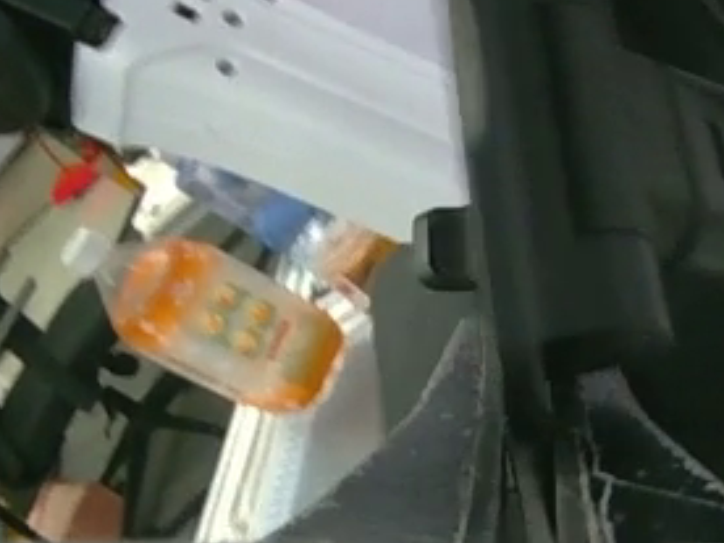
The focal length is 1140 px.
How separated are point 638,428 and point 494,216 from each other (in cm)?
2.8

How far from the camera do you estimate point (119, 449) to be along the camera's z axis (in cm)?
311.7

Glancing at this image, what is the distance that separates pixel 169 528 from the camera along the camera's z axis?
9.492 ft

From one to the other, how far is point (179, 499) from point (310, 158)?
8.673ft

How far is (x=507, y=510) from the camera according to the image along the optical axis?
0.086 m

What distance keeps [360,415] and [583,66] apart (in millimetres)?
688

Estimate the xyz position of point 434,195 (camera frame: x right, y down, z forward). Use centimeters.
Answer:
(2.5, -2.6, 38.0)

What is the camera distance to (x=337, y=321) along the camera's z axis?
0.902 meters

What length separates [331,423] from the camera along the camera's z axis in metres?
0.824

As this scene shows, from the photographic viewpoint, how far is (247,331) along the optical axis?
81.8 centimetres

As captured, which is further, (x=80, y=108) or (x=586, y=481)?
(x=80, y=108)

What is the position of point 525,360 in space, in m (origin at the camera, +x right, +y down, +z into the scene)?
(0.017, 0.009, 0.115)

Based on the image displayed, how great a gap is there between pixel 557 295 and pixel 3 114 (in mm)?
302

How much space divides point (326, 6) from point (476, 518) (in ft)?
2.134

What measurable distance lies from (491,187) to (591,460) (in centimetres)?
3.5

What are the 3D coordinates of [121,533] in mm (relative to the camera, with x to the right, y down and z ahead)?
(-596, 670, 3086)

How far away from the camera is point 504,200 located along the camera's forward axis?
11.7cm

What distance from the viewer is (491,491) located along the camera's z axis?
9.1cm

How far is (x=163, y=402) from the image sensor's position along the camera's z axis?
312.7cm
